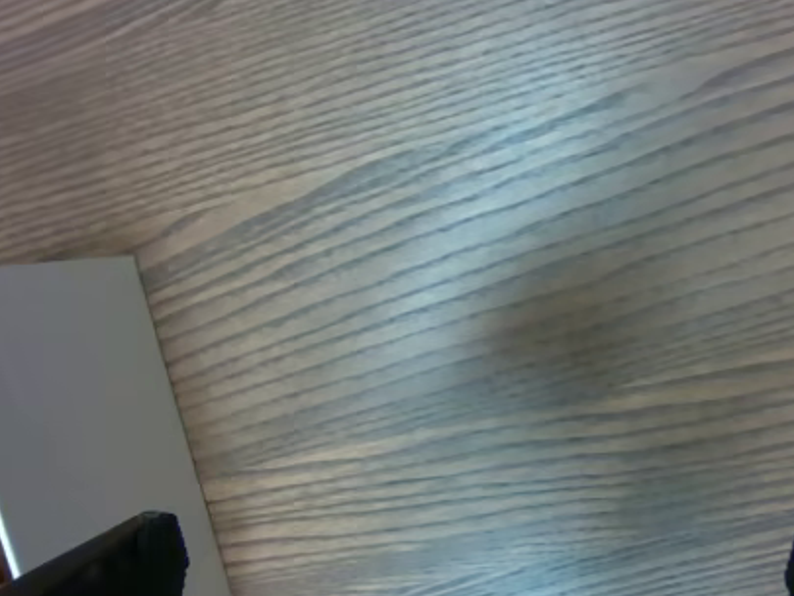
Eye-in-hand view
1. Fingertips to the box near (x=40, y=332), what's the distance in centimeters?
20.6 centimeters.
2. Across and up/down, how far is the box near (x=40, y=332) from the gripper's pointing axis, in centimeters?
15.7 centimeters left, 2.8 centimeters down.
